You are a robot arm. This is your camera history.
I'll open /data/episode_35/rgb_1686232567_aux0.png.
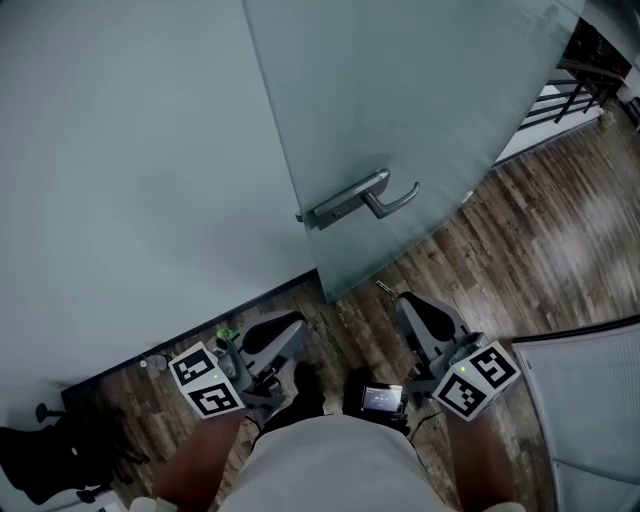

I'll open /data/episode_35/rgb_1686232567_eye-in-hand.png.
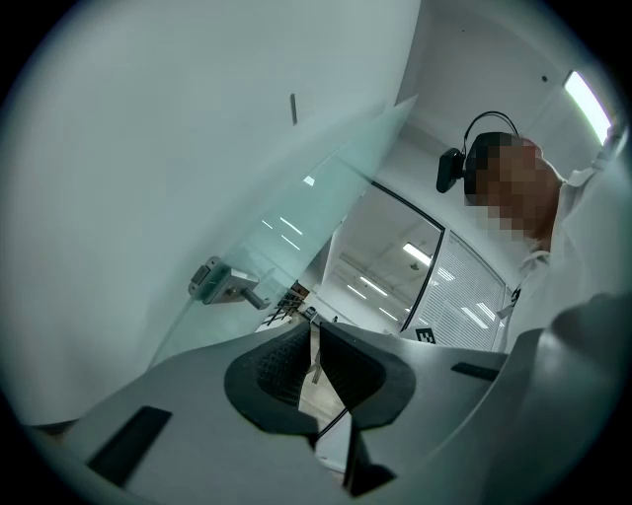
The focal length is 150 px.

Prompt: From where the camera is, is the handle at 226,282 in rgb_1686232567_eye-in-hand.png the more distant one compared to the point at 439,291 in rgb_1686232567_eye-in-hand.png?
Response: No

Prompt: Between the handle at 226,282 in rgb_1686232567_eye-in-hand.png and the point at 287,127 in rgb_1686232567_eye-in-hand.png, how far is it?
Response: About 39 centimeters

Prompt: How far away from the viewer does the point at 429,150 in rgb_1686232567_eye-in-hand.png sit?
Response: About 138 centimeters

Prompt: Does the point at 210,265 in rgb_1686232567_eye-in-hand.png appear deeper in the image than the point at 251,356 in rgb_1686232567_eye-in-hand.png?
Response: Yes

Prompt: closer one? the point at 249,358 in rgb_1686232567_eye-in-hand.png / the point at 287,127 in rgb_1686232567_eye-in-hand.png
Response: The point at 249,358 in rgb_1686232567_eye-in-hand.png

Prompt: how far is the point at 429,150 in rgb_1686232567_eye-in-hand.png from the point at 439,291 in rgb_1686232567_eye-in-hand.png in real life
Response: About 170 centimeters

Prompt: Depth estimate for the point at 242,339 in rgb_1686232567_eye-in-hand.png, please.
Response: About 8 centimeters

